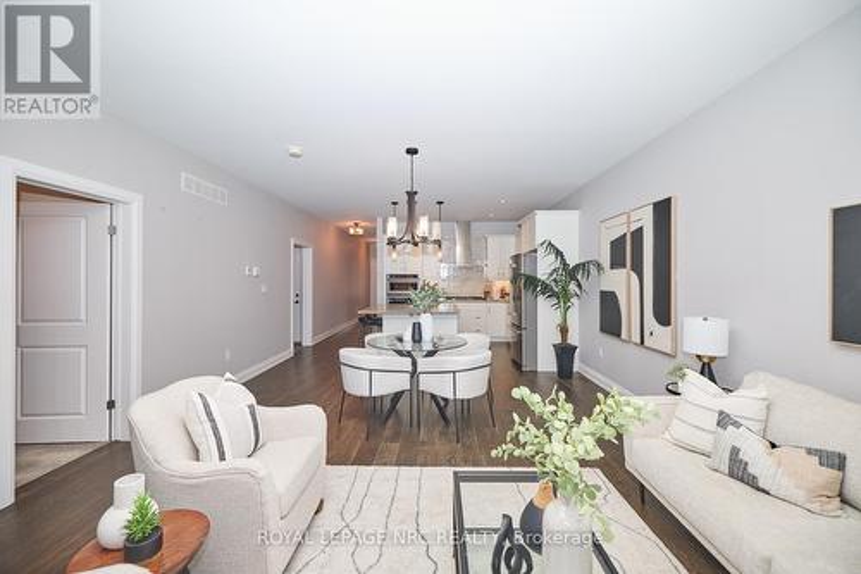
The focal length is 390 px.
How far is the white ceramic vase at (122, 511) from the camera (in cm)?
132.4
